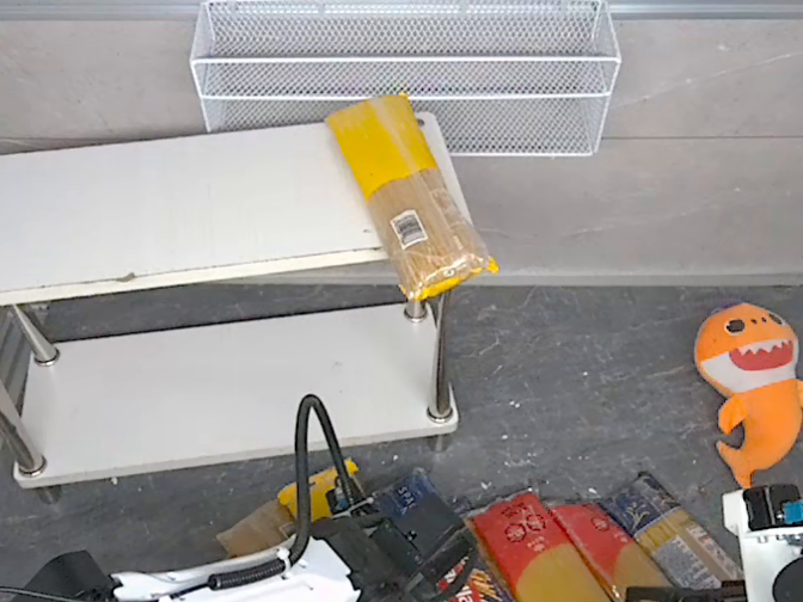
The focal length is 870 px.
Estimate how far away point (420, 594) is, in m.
0.799
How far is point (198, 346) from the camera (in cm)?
107.1
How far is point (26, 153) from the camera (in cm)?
87.4
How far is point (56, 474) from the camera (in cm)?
96.0
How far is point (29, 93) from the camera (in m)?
1.033
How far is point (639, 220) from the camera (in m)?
1.202
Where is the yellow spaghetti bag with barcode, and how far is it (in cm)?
(430, 245), 73.0 cm
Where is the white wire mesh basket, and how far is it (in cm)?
(540, 92), 89.9 cm
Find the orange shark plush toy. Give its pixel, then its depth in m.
(747, 352), 1.046 m
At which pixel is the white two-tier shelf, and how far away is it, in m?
(171, 308), 1.210 m
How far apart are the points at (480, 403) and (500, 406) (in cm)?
2.4
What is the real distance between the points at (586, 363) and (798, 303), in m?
0.341
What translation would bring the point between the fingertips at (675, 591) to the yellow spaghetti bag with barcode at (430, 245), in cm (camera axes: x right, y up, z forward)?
-20.0, 28.6, 1.6
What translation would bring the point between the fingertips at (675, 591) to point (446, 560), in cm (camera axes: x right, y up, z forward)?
-18.8, 2.6, -0.4
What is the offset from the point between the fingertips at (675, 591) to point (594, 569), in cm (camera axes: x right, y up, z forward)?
-2.3, -2.7, 18.7
